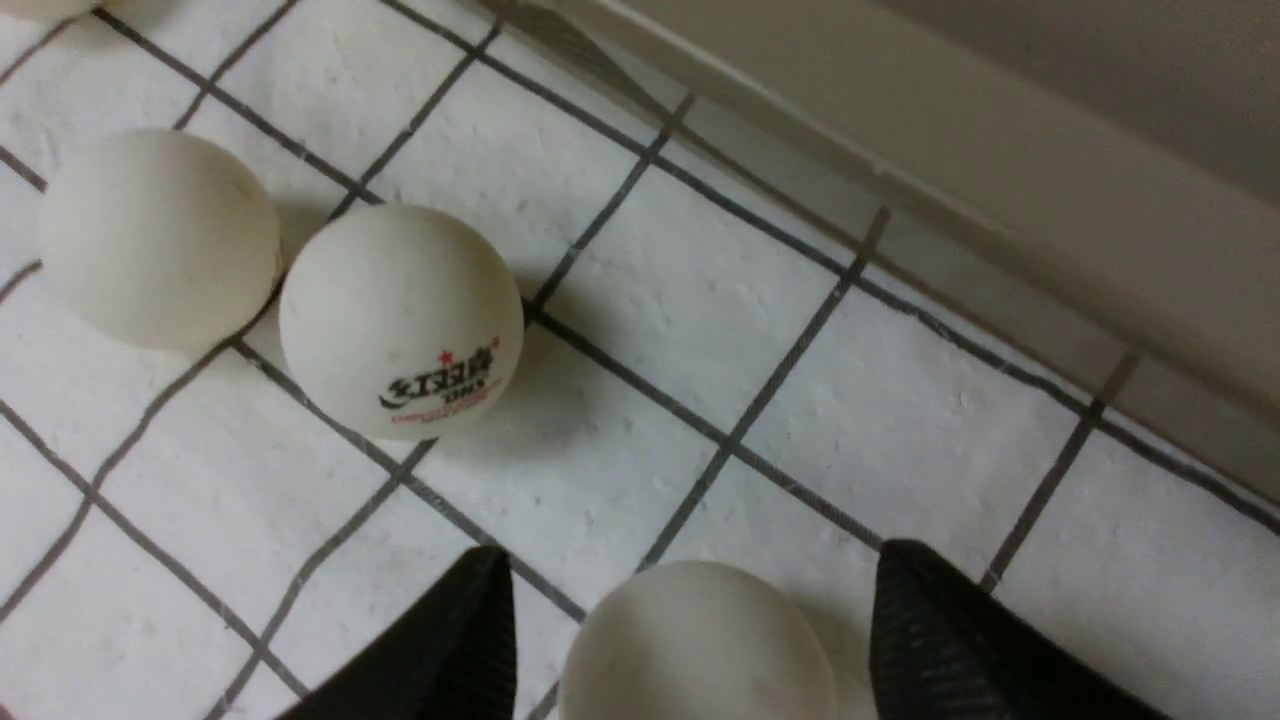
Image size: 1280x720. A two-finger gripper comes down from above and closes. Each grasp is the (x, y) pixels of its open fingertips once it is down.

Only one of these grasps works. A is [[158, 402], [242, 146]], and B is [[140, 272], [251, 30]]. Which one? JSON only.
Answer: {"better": "A", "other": "finger_hits_object"}

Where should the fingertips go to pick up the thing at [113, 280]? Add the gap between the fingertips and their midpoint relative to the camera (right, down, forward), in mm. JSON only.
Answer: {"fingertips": [[113, 402], [306, 146]], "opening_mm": 64, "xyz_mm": [-90, -21, 184]}

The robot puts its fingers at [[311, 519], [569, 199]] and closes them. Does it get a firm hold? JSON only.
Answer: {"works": true}

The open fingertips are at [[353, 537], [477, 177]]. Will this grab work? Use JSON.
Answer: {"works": true}

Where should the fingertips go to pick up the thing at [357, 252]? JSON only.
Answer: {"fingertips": [[328, 485], [550, 226]]}

